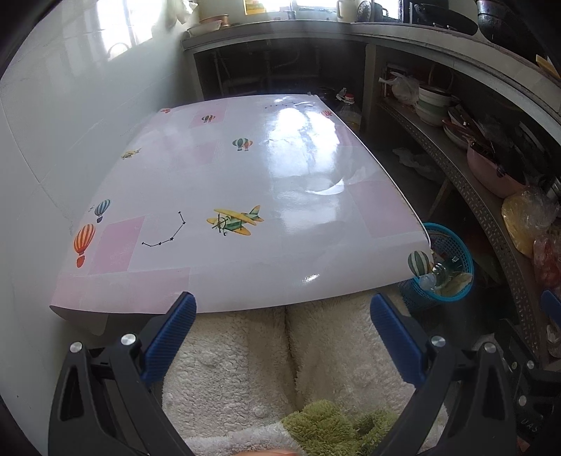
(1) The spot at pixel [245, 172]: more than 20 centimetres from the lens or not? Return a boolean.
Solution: true
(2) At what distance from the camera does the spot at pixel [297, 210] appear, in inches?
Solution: 9.6 inches
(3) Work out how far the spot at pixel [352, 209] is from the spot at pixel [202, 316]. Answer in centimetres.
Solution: 19.8 centimetres
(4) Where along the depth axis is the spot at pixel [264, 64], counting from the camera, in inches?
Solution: 43.9 inches
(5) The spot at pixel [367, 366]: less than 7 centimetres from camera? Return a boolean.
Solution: false
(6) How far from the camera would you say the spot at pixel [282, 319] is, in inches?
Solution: 8.6 inches
